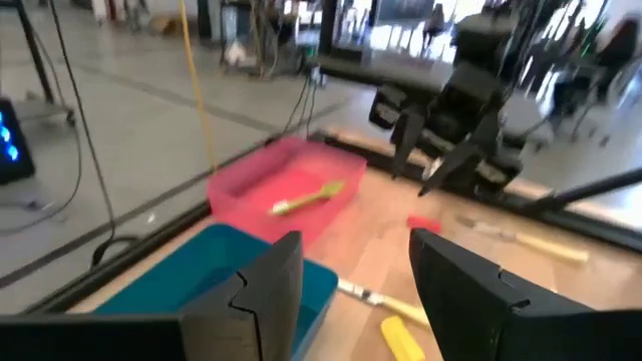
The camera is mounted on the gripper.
the point at (70, 119)/the point at (62, 161) farther from lens ... The point at (70, 119).
the point at (613, 264)/the point at (121, 225) farther from lens ... The point at (121, 225).
the point at (101, 32)/the point at (28, 95) farther from lens ... The point at (101, 32).
lens-to-point at (23, 96) distance ... 263 cm.
